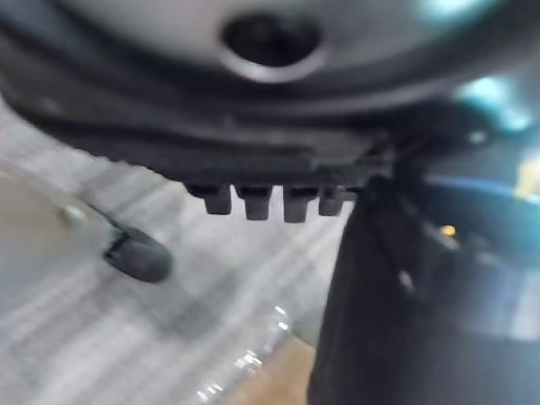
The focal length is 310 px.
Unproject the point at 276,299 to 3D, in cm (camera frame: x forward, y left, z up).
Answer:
(68.8, -1.5, -21.8)

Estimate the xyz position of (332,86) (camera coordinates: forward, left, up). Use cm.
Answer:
(4.7, -0.9, 1.7)

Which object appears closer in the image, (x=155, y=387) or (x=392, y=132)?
(x=392, y=132)

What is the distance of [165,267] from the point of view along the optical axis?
1.877 feet

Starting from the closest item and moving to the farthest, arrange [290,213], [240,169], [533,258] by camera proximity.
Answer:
1. [533,258]
2. [240,169]
3. [290,213]

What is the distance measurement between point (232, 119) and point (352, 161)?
0.023 m

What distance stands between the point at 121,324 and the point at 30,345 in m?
0.133

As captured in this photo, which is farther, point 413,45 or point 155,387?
point 155,387

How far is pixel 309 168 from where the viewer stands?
6.5 centimetres

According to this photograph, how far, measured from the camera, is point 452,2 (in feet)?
0.134

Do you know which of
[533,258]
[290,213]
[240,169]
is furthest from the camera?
[290,213]

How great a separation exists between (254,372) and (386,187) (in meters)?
0.616

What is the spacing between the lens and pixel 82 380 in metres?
0.538

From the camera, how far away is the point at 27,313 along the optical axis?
19.92 inches

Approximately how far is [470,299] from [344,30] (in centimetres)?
4.1

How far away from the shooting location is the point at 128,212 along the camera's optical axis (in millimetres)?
559

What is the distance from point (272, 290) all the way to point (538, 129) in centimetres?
66.7

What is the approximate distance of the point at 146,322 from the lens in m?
0.575

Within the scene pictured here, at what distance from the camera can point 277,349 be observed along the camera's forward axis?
1.942 feet

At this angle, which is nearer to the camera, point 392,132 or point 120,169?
point 392,132

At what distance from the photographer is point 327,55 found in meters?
0.046

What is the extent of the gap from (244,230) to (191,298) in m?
0.169

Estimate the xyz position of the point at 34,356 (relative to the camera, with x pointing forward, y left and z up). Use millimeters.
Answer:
(511, 385, -252)
